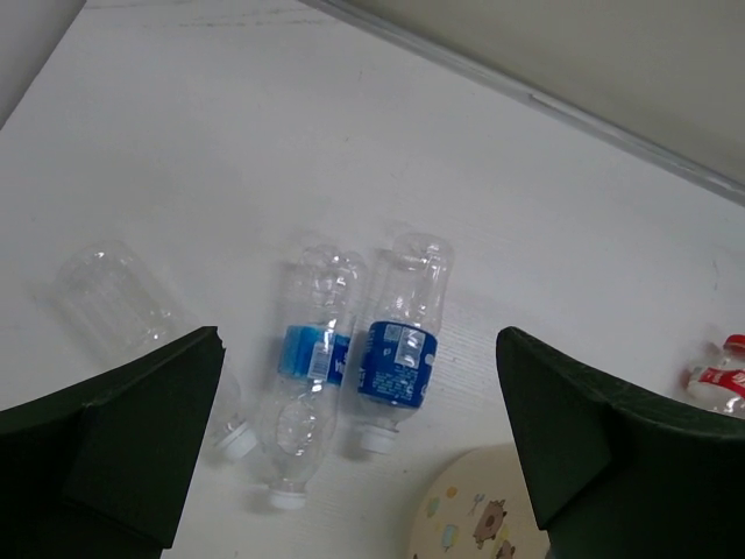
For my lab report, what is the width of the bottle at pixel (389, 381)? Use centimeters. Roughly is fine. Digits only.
6
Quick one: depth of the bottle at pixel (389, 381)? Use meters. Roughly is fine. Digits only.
0.40
